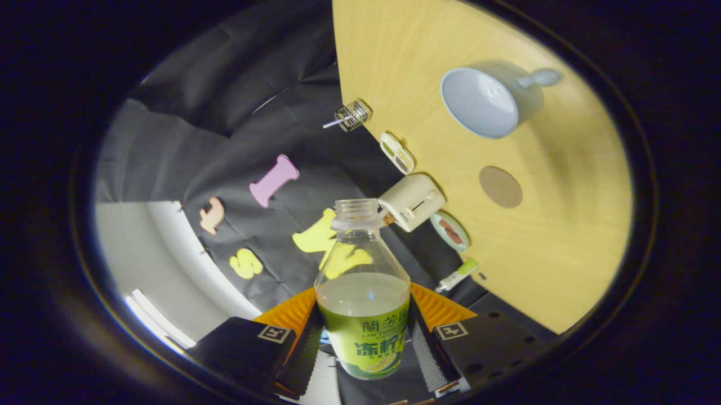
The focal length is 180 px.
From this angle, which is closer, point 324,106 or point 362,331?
point 362,331

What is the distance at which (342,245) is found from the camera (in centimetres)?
10.7

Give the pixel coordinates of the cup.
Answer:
(480, 102)

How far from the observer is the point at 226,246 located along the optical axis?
90.7cm

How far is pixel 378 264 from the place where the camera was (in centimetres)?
10.0

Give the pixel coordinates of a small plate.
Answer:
(450,230)

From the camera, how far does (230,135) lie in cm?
73.2

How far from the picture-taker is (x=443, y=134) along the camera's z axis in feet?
1.07

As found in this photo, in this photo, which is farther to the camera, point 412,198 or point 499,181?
point 412,198

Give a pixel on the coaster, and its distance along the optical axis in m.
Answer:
(500, 187), 0.274 m

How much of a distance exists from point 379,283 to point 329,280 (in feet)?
0.10

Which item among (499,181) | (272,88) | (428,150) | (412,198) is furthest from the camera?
(272,88)

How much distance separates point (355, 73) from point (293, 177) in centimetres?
62.0

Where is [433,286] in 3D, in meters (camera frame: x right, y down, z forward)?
(0.394, 0.537, 0.904)

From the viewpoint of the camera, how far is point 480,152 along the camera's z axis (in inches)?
10.56

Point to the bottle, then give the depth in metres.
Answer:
(363, 292), 0.088 metres

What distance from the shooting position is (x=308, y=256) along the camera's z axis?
3.013ft

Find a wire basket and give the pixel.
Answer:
(354,115)

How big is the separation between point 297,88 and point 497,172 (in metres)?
1.00

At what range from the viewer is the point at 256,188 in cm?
84.0

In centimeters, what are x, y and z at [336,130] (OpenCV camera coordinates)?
(-13.8, -41.0, 78.4)

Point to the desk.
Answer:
(563,225)

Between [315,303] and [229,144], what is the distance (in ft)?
3.66
